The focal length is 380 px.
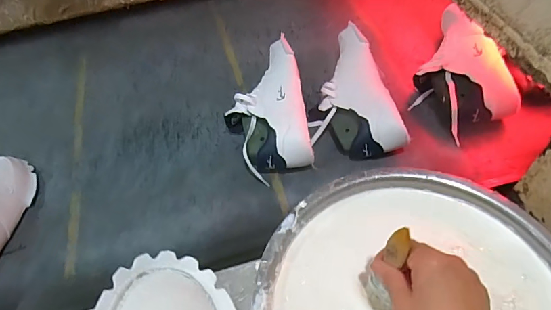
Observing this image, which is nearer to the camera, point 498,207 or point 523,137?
point 498,207

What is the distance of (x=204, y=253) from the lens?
1.799 ft

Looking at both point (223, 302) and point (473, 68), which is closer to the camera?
point (223, 302)

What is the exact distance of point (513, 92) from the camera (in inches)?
24.36

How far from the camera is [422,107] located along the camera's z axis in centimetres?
70.7

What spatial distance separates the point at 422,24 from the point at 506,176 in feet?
1.435

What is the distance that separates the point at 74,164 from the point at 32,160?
0.266 ft

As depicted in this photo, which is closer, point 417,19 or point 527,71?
point 527,71

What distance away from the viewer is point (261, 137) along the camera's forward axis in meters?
0.617

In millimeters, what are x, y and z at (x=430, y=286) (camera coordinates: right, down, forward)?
(120, 102, 293)

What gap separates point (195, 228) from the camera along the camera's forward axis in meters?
0.585

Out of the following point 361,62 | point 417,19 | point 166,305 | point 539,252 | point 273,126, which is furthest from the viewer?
point 417,19

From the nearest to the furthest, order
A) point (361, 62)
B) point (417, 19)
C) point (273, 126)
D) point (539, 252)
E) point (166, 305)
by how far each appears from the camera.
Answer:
point (166, 305), point (539, 252), point (273, 126), point (361, 62), point (417, 19)

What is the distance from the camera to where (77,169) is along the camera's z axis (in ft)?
2.211

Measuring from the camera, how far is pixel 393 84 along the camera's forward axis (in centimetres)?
75.7

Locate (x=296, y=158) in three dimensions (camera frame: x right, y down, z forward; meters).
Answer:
(0.033, 0.005, 0.597)

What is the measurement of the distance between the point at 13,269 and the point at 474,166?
735mm

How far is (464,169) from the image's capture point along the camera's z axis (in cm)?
60.8

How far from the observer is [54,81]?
815mm

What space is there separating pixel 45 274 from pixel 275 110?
429 mm

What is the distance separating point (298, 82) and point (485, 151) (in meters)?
0.331

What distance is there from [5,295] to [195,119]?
0.402 meters

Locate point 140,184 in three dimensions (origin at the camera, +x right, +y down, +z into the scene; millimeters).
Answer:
(-230, 50, 645)
